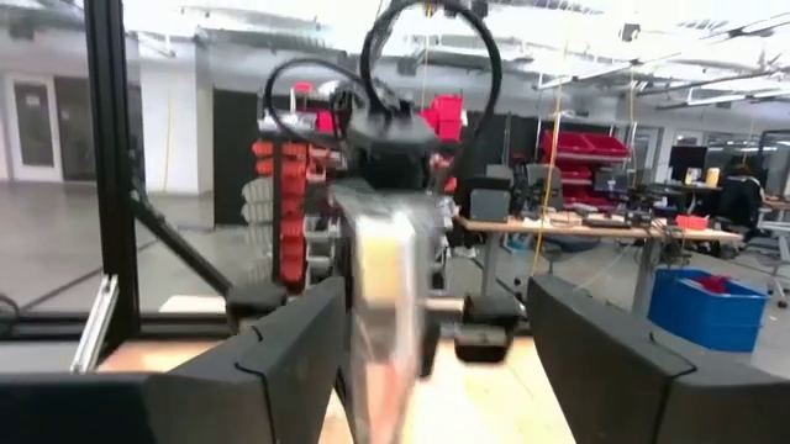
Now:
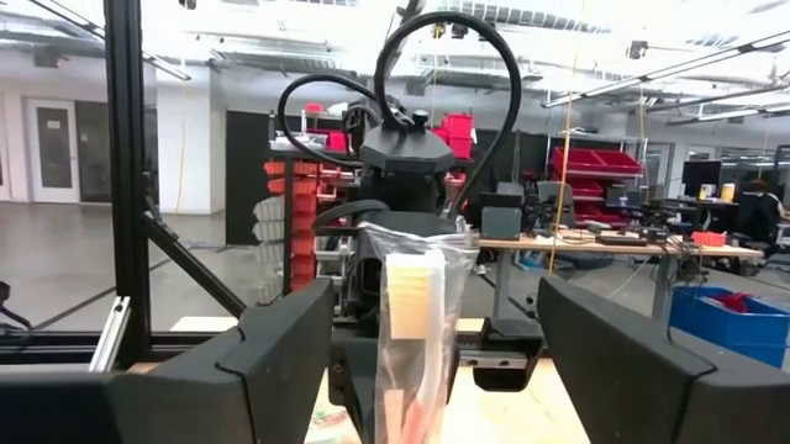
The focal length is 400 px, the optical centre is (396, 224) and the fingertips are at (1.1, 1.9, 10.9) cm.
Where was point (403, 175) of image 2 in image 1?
[388, 158]
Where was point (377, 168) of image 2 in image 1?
[363, 150]
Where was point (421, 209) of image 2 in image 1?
[406, 191]
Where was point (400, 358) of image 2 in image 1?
[380, 333]
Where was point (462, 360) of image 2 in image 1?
[443, 336]
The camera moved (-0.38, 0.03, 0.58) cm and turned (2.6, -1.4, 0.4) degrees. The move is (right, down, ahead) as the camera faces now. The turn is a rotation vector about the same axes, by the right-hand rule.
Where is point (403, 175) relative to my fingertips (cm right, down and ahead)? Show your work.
In image 1: (388, 158)
Lens distortion: small
Without the rotation = (388, 158) rotated by (-2.6, 1.4, -0.4) degrees = (397, 177)
Parallax in x = 397 − 403 = -6 px, too small to triangulate
Depth ≈ 26.6 cm
Right of the camera = (x − centre x) × depth / focal length = (403 − 396) × 26.6 / 400 = 0.5 cm
Down from the camera = (y − centre y) × depth / focal length = (175 − 224) × 26.6 / 400 = -3.3 cm
From the fingertips = (right, down, depth) − fingertips = (0.5, -3.3, 26.6) − (1.1, 1.9, 10.9) = (-0.6, -5.2, 15.7) cm
Between the fingers? no
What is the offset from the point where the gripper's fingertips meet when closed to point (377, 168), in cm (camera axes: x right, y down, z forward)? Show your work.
In image 1: (363, 150)
Lens distortion: small
Without the rotation = (363, 150) rotated by (-2.6, 1.4, -0.4) degrees = (373, 169)
Parallax in x = 373 − 377 = -4 px, too small to triangulate
Depth ≈ 27.1 cm
Right of the camera = (x − centre x) × depth / focal length = (377 − 396) × 27.1 / 400 = -1.3 cm
Down from the camera = (y − centre y) × depth / focal length = (168 − 224) × 27.1 / 400 = -3.8 cm
From the fingertips = (right, down, depth) − fingertips = (-1.3, -3.8, 27.1) − (1.1, 1.9, 10.9) = (-2.4, -5.7, 16.2) cm
Between the fingers? no
